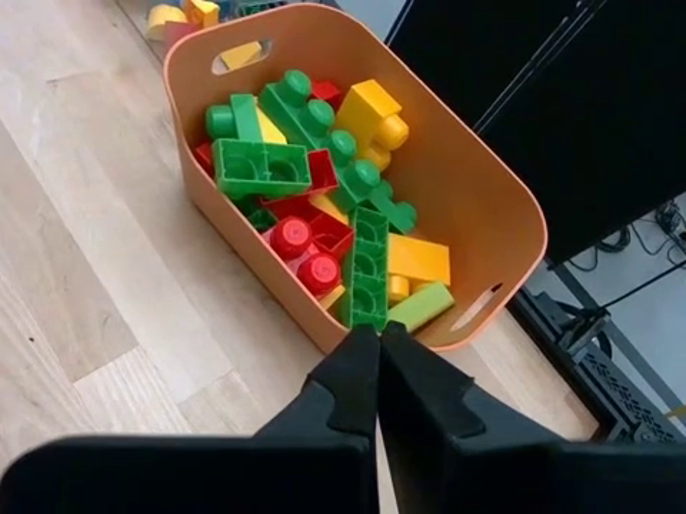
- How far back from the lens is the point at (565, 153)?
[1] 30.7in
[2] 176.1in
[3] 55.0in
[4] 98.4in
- 3
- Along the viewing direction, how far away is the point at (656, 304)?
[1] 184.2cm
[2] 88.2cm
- 1
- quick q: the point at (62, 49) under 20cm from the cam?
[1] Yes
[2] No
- 2
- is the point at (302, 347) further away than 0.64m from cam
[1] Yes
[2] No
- 2
